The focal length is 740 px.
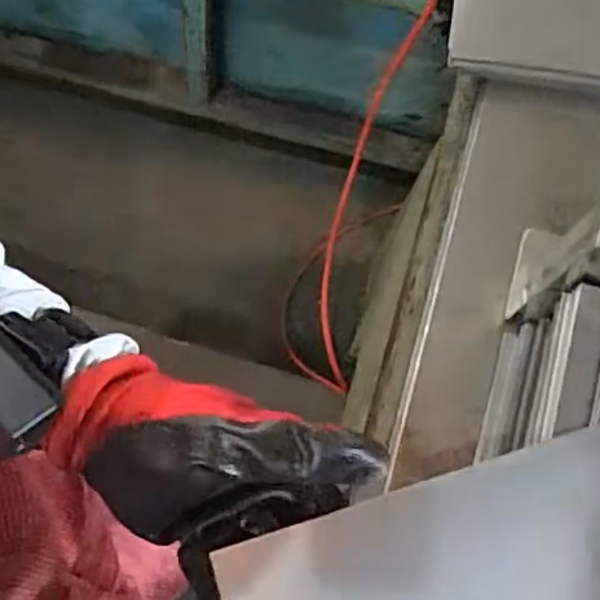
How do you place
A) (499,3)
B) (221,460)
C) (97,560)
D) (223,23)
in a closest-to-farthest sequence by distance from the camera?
(221,460)
(97,560)
(499,3)
(223,23)

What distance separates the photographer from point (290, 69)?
1.42m

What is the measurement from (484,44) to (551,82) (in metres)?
0.05

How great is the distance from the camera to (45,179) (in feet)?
4.58

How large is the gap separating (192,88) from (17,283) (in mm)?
1265

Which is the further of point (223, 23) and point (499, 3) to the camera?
point (223, 23)

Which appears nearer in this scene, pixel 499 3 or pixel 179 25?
pixel 499 3

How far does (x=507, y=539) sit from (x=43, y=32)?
144.5cm

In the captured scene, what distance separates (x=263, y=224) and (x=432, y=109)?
38.7 centimetres

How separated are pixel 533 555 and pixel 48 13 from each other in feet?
4.62

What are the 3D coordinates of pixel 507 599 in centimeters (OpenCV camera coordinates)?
(8.4, 12.4, 31.4)

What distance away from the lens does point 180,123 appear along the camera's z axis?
1.61 meters

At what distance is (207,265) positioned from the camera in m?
1.52

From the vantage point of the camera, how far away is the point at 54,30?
143.5 centimetres

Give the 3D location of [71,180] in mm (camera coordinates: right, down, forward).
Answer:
(-450, -232, 1413)

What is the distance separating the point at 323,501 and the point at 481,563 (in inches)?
2.70

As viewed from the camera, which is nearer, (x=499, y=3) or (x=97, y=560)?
(x=97, y=560)

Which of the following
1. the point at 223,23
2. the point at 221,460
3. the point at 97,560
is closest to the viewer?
the point at 221,460

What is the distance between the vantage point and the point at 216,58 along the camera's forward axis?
4.718ft

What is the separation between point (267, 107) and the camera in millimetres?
1529

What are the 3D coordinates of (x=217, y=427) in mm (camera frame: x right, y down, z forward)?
(-34, 52, 295)

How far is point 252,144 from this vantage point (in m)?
1.64

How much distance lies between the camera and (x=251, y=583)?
301 millimetres
